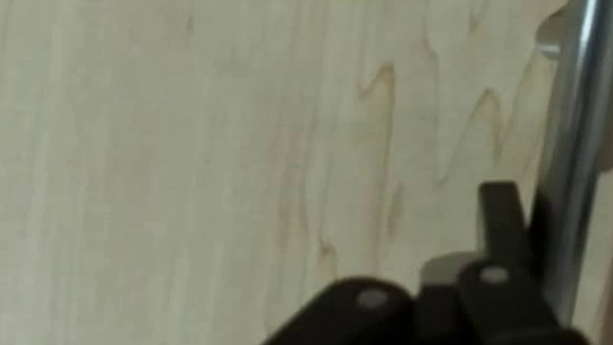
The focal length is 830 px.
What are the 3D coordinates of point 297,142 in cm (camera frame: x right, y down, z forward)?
(-0.2, -0.7, 18.6)

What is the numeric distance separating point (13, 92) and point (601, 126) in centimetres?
12.0

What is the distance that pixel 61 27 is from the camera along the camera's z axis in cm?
18.3

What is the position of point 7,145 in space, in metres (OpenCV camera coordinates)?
(-0.061, -0.006, 0.187)

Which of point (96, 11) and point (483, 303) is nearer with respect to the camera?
point (483, 303)

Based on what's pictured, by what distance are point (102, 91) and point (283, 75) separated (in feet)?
0.123

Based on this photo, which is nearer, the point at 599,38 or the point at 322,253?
the point at 599,38

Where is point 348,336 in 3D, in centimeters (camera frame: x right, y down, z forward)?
(0.6, 2.2, 11.1)

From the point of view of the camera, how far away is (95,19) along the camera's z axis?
18.2 centimetres

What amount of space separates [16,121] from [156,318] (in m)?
0.051

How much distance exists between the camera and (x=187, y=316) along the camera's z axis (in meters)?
0.193

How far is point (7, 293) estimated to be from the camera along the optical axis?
193mm

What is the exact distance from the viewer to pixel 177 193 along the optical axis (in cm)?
18.8

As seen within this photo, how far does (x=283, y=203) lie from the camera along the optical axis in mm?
188

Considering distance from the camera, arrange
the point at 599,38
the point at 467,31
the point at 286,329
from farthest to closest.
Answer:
the point at 467,31 > the point at 599,38 > the point at 286,329

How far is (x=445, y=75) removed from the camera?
0.599 feet

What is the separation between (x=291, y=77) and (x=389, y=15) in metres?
0.025

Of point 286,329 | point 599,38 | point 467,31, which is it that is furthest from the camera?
point 467,31

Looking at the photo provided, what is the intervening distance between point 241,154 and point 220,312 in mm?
36

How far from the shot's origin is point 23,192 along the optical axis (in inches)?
7.44

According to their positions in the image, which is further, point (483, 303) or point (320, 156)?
point (320, 156)

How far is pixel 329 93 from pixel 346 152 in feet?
0.045

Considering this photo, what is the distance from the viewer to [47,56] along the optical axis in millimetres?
184
